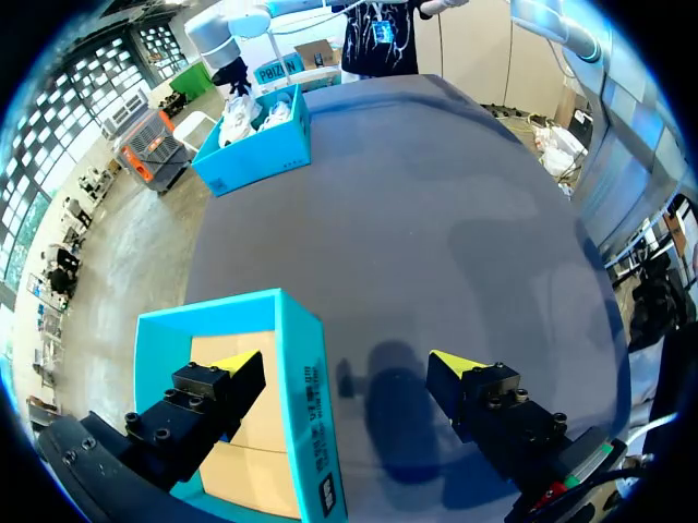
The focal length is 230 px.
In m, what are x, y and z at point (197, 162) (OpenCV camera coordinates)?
(-0.386, -0.270, 0.461)

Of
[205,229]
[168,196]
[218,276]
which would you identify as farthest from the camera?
[168,196]

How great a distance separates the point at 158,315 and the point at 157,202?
10.985ft

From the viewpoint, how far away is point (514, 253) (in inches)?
13.45

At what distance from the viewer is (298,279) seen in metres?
0.404

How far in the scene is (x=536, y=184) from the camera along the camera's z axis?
1.303 feet

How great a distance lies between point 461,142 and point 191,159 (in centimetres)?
358.6

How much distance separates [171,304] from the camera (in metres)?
1.458

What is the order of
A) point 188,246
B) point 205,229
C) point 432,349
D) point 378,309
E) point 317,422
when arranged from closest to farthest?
point 317,422 → point 432,349 → point 378,309 → point 205,229 → point 188,246

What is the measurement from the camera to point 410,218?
0.416 m

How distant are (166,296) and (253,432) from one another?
1849mm

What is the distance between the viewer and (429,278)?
1.170 feet

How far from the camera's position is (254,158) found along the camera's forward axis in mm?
504

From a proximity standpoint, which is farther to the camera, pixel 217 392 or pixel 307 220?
pixel 307 220

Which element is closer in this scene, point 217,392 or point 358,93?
point 217,392

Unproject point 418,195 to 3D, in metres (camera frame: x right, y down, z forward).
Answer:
(0.145, -0.145, 0.438)

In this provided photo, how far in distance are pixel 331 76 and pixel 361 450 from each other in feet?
7.906

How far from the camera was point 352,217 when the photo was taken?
17.44 inches

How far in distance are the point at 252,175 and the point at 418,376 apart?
597mm

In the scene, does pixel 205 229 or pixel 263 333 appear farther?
pixel 205 229

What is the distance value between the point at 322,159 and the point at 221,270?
0.370m

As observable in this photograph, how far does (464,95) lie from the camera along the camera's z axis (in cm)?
64.6

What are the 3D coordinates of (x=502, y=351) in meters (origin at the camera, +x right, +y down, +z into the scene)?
(0.237, 0.129, 0.277)
